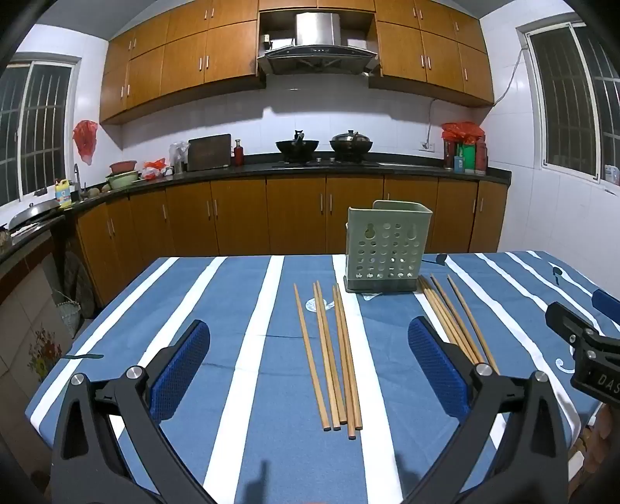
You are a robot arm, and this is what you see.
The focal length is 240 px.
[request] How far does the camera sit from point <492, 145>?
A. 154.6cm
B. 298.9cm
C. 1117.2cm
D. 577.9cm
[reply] A
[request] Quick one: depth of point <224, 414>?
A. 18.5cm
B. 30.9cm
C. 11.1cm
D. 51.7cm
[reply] A
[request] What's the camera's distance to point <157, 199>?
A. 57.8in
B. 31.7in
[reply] A
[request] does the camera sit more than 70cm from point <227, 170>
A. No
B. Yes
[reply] B
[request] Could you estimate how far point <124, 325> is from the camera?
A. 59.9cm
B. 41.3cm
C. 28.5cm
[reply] C
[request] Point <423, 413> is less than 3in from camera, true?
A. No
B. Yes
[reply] A
